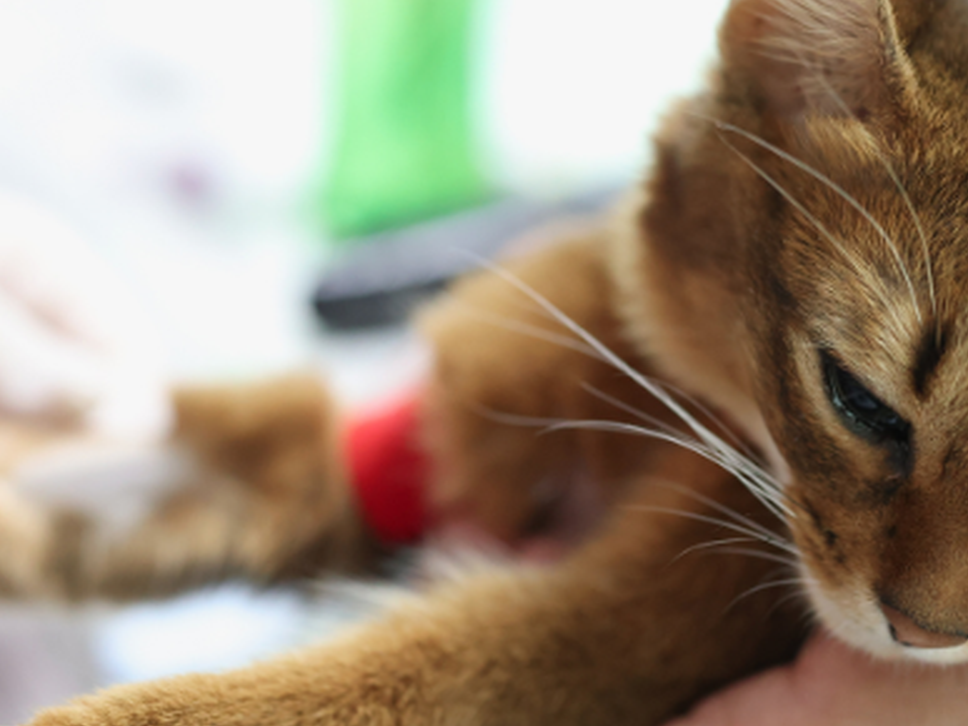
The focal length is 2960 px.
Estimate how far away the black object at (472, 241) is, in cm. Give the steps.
Edge pixels: (311, 286), (616, 197)
Real size: about 7.6 cm
Size in pixels = sqrt((616 - 311)^2 + (286 - 197)^2) = 318 px
Depth = focal length * real size / size in pixels = 2960 * 7.6 / 318 = 70.7 cm
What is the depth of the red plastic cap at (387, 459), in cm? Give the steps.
Edge pixels: (380, 399), (396, 549)
Real size: about 2.7 cm
Size in pixels = sqrt((396 - 380)^2 + (549 - 399)^2) = 151 px
Depth = focal length * real size / size in pixels = 2960 * 2.7 / 151 = 52.9 cm
